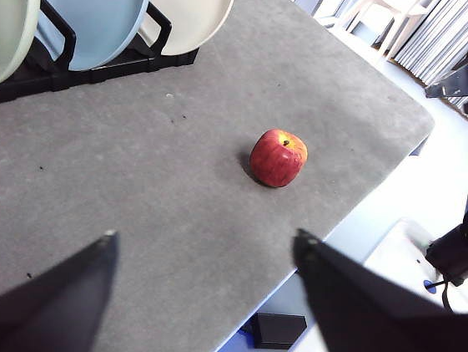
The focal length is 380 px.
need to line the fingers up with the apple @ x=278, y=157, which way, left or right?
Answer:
The answer is right.
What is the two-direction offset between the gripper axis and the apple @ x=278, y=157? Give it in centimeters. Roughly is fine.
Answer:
Move 9 centimeters to the right and 8 centimeters down.
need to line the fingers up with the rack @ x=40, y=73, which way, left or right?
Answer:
The answer is left.
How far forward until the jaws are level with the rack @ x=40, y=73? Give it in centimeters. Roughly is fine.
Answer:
Approximately 37 centimeters.
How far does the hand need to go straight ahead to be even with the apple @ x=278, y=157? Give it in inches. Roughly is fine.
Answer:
13 inches or so.
